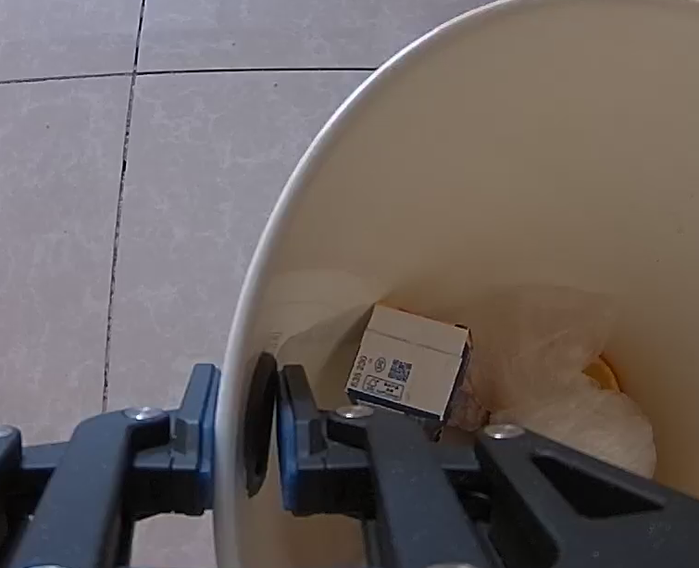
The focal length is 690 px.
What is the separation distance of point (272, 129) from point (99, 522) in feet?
1.289

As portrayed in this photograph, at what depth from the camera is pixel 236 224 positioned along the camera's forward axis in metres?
0.416

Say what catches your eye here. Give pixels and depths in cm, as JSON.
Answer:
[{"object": "white trash bin", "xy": [674, 170], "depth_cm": 20.3}, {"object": "small cardboard box", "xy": [411, 356], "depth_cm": 26.2}, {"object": "crumpled plastic bag", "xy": [554, 373], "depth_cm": 27.1}]

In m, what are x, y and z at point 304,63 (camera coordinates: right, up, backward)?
(-0.030, 0.153, -0.465)

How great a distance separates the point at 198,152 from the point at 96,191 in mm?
70

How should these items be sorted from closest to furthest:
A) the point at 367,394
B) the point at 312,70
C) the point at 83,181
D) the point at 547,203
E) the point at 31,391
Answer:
the point at 547,203 → the point at 367,394 → the point at 31,391 → the point at 83,181 → the point at 312,70

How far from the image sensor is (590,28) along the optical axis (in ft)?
0.541

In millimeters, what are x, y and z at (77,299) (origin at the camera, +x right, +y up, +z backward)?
(-160, -11, -388)

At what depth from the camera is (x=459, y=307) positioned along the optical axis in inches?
10.49

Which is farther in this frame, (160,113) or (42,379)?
(160,113)

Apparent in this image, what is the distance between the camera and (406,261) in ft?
0.755

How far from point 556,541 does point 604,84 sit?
0.477 ft

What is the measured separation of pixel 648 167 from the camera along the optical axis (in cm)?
20.5

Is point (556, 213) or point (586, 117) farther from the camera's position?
point (556, 213)

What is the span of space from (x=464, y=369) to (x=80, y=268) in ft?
0.805

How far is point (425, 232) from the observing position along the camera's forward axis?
0.716 feet

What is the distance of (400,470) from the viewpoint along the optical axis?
0.089 meters

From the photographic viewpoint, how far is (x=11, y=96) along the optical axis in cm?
43.1
